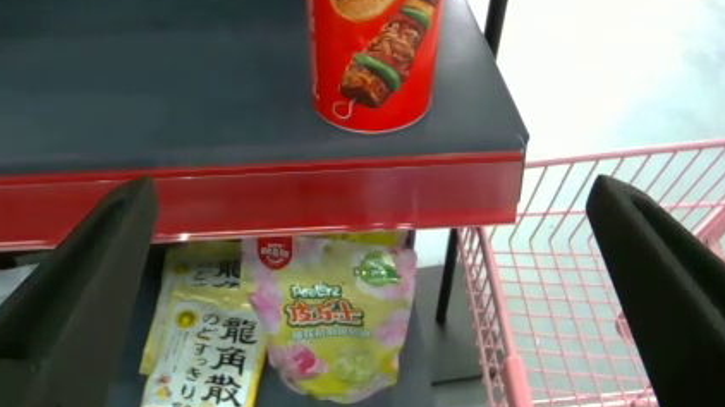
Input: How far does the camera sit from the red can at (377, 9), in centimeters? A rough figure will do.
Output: approximately 25 cm
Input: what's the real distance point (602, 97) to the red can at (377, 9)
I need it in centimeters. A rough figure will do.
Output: approximately 193 cm
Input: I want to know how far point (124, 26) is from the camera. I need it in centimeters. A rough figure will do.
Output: approximately 38 cm
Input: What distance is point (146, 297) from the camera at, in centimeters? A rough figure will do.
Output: approximately 71 cm
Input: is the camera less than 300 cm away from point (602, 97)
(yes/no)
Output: yes
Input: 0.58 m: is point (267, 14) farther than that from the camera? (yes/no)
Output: no
